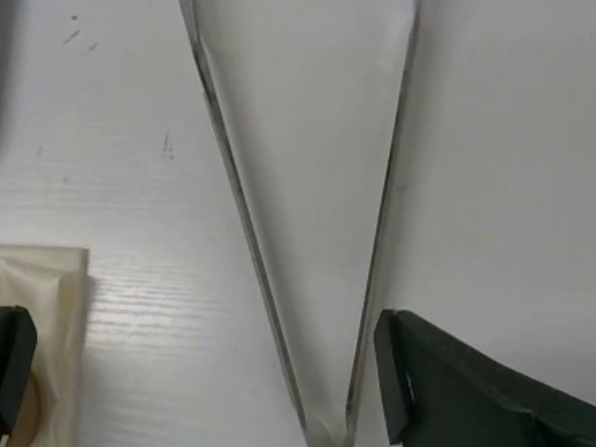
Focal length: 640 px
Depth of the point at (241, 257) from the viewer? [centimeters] Approximately 31.6 cm.
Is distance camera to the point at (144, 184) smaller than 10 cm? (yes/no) No.
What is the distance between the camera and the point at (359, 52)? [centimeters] Approximately 33.2 cm.
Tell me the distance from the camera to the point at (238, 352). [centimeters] Approximately 30.8 cm.
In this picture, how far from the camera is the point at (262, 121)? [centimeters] Approximately 32.8 cm.
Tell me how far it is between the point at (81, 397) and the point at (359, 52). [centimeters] Approximately 22.6 cm.
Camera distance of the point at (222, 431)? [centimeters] Approximately 30.2 cm.
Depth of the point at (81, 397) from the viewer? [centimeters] Approximately 30.8 cm.
